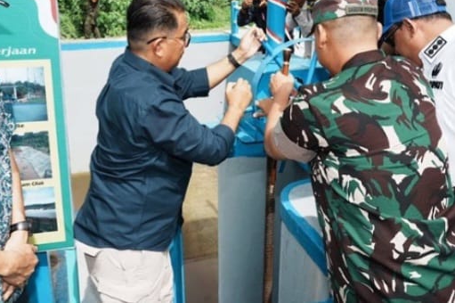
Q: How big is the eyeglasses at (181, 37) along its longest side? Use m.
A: 0.14
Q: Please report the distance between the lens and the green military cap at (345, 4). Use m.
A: 1.54
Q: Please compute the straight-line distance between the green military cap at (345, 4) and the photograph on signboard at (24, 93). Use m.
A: 1.02
